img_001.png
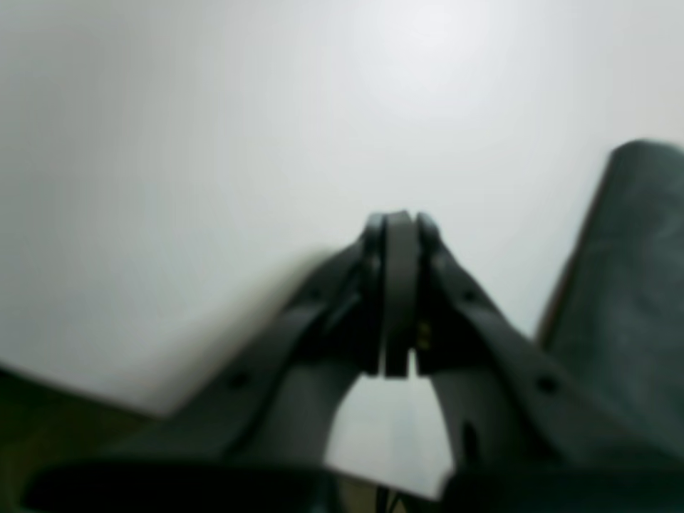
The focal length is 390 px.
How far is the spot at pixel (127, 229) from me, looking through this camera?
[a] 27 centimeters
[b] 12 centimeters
b
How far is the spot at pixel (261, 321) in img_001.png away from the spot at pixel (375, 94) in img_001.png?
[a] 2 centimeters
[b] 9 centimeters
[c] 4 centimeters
b
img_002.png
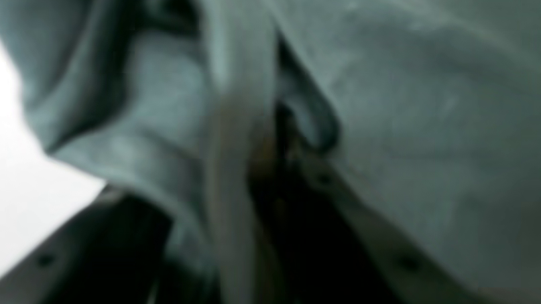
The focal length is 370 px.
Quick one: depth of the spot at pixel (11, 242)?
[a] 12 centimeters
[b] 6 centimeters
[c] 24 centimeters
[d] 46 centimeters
a
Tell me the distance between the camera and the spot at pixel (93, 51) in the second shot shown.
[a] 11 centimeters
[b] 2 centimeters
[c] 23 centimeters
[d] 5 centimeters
a
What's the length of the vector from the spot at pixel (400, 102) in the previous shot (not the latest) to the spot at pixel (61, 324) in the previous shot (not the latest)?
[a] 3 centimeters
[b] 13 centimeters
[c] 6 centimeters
b
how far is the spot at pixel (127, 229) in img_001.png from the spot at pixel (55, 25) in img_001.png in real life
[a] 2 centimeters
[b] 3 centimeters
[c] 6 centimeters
c
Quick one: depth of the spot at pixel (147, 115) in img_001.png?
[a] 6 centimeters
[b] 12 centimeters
b
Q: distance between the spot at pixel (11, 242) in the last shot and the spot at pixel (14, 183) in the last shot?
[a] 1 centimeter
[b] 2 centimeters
b
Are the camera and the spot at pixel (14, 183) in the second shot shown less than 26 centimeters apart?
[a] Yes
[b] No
a
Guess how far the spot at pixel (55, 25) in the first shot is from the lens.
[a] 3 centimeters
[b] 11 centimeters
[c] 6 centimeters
b
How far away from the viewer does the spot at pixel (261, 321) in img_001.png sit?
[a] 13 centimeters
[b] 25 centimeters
a
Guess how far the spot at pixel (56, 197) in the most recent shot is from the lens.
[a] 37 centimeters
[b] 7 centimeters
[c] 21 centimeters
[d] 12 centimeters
d
